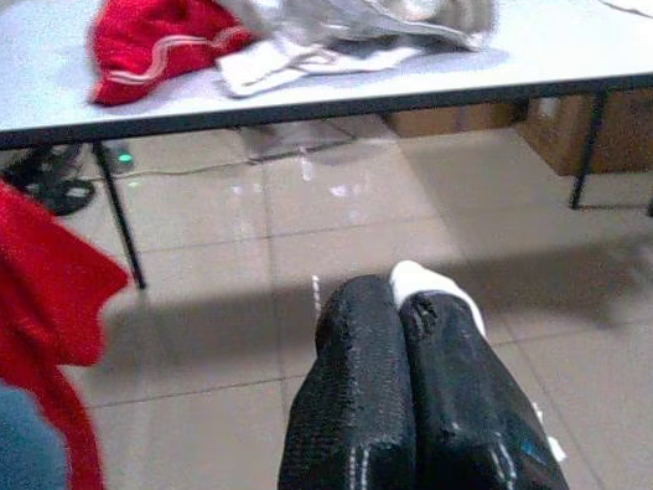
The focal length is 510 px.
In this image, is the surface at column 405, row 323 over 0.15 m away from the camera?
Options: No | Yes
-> No
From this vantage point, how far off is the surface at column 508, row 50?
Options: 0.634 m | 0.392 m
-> 0.634 m
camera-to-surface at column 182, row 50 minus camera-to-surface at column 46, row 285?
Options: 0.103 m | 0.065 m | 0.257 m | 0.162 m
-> 0.103 m
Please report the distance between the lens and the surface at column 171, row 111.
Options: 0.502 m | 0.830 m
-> 0.502 m
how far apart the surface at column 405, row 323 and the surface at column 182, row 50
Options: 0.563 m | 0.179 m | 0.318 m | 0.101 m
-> 0.563 m
